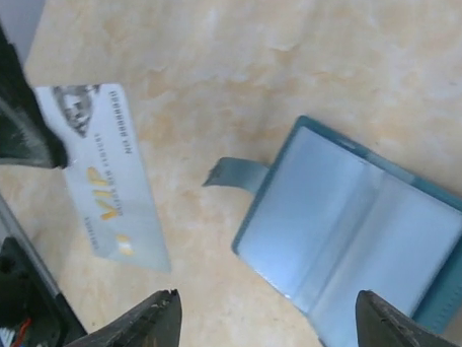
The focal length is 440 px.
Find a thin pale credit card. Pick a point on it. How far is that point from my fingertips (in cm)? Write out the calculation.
Where the fingertips would meet: pixel (265, 300), depth ≈ 14.9 cm
Thin pale credit card: pixel (87, 112), depth ≈ 17.8 cm
Forward = object depth - fingertip depth = 17.8 - 14.9 = 2.9 cm
Right of the fingertips ≈ -7.3 cm
Down from the fingertips ≈ -7.2 cm
Straight-line distance = sqrt(forward^2 + right^2 + down^2) = sqrt(2.9^2 + (-7.3)^2 + (-7.2)^2) = 10.7 cm
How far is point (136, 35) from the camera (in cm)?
43.0
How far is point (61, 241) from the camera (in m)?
0.483
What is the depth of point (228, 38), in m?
0.343
